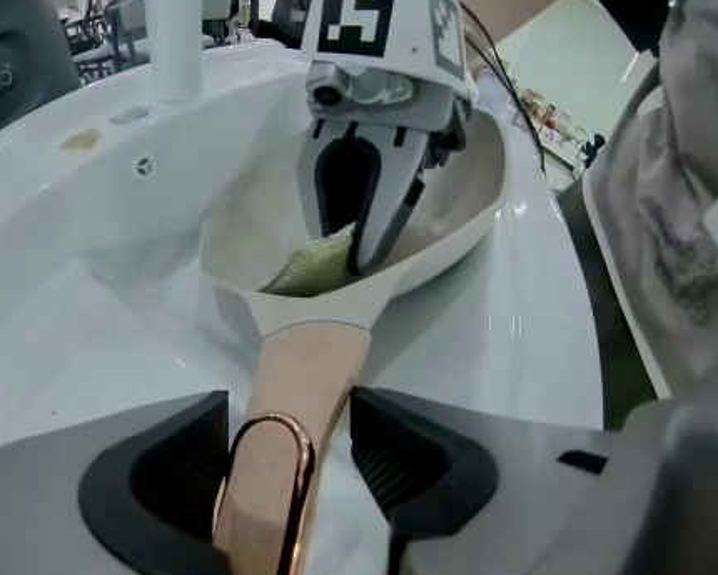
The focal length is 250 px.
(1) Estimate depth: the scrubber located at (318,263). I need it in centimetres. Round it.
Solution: about 15 centimetres
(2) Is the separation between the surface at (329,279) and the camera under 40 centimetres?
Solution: yep
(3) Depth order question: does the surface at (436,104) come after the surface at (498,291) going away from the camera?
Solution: nope
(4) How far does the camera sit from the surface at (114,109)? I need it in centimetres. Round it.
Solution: about 14 centimetres
